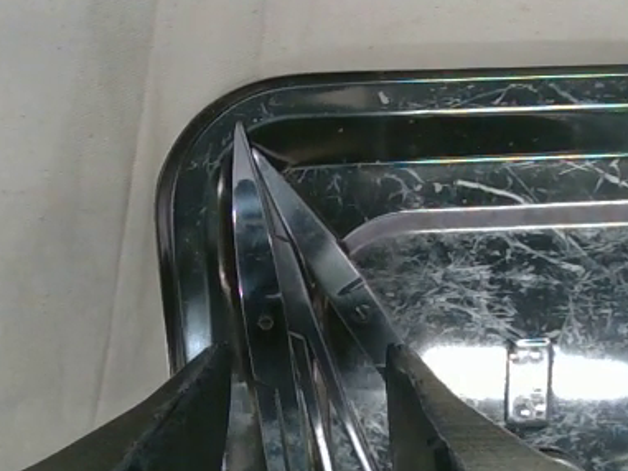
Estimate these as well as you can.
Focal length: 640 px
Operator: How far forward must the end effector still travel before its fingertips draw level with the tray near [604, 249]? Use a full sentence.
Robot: The forward offset of the tray near [604, 249] from the gripper's fingertips along the gripper's pointing direction is 0.028m.
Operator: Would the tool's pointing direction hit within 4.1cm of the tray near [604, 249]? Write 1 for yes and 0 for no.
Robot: 0
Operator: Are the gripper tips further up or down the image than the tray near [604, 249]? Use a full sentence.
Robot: In the image, the gripper tips appear further down.
